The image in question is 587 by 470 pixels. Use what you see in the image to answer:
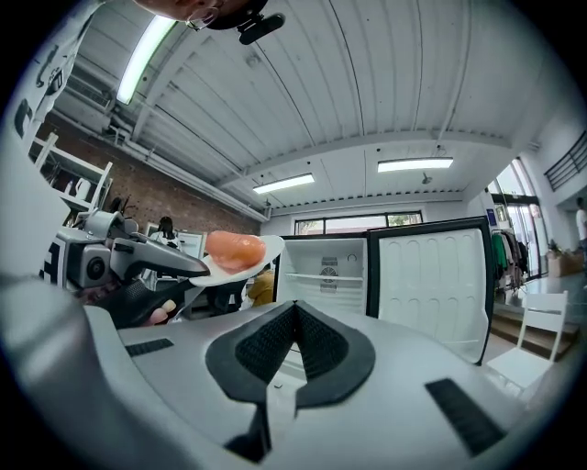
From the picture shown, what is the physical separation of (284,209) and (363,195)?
86.53 inches

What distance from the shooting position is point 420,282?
0.999 ft

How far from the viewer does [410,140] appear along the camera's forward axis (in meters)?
1.259

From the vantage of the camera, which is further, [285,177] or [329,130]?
[285,177]

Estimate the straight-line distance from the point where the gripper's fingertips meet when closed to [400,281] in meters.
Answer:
0.409

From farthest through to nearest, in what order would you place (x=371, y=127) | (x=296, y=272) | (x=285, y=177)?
(x=285, y=177) > (x=371, y=127) > (x=296, y=272)

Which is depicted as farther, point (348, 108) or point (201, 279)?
point (348, 108)

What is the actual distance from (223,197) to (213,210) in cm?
38.8

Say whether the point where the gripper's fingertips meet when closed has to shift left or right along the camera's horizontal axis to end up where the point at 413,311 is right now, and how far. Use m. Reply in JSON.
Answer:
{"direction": "right", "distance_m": 0.340}

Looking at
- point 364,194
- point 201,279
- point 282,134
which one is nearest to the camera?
point 201,279

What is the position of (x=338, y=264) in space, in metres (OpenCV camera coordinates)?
(0.229, 0.166, 0.696)

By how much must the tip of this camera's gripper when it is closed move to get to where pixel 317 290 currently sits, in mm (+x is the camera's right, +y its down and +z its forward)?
(130, 257, 604)

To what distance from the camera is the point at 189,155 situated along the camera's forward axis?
2.004 m

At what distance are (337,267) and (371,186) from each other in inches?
107.85

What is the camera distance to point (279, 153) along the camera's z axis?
2.071 m

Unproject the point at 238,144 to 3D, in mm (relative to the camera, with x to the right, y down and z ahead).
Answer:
(-899, -1396, 1881)

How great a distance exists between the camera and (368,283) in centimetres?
43.3

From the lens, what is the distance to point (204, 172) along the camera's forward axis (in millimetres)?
2510

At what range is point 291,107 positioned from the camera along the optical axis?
1.314 m

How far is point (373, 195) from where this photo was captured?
9.971ft

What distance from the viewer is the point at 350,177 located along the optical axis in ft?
8.256

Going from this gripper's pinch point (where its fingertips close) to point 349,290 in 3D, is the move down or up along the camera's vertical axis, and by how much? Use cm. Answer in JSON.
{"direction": "down", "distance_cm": 23.5}

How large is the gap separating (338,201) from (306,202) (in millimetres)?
855

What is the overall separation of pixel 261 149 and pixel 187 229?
2.046 meters

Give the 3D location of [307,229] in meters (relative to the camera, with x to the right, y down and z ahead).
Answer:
(0.361, -0.088, 3.906)

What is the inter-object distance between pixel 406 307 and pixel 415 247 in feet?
0.583

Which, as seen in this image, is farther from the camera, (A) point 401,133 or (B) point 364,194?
(B) point 364,194
